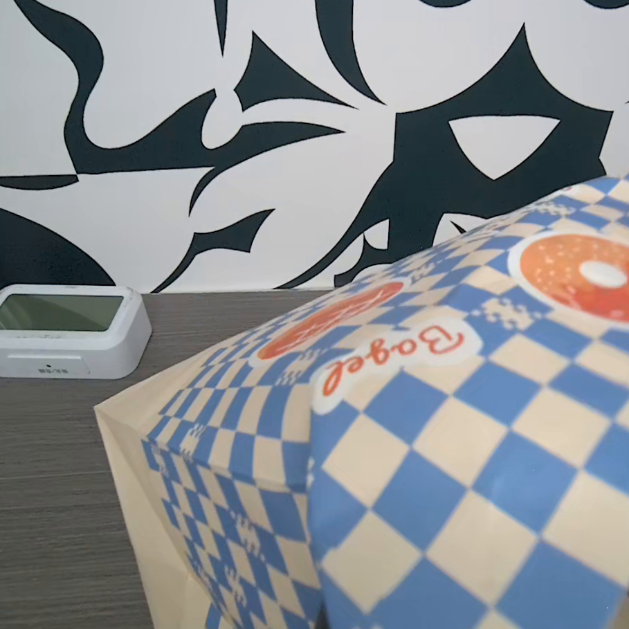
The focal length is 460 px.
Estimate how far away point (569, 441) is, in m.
0.07
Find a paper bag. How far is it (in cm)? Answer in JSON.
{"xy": [418, 459], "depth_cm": 7.8}
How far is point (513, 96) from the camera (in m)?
0.47
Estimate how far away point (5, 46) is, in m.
0.41
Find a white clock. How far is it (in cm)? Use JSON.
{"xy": [45, 329], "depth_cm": 41.6}
